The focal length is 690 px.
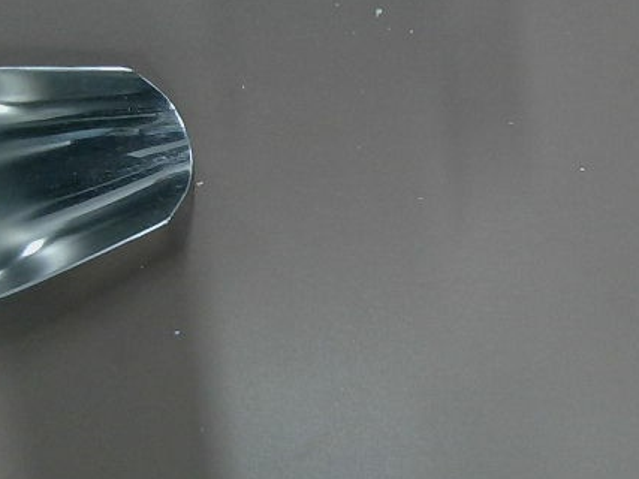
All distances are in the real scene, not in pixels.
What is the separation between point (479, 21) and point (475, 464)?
208 mm

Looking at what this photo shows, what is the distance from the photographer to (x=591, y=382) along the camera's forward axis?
32.7 cm

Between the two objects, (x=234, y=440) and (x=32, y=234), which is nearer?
(x=32, y=234)

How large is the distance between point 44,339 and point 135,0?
16.0cm

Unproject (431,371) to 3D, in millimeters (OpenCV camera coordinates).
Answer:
(53, 62, 327)

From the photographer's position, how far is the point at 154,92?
30.9 centimetres

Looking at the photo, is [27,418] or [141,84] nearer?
[141,84]

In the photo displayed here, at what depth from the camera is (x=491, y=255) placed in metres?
0.320

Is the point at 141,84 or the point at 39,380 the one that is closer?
the point at 141,84

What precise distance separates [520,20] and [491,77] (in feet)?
0.093

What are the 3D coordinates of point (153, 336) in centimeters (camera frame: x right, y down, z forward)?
(-7.7, 4.5, 32.5)

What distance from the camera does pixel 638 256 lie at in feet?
1.051

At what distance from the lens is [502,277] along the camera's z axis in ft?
1.056

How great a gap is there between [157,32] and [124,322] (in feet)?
0.437

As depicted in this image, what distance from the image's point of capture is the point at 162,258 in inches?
12.64

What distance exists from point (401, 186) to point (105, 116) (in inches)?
5.31

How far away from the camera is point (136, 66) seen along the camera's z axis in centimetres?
31.1

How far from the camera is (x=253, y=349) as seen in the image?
32.6 cm

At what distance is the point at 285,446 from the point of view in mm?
331

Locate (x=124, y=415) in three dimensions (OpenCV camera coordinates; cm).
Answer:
(-9.1, 8.2, 33.0)

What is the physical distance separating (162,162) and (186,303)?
6.6 centimetres
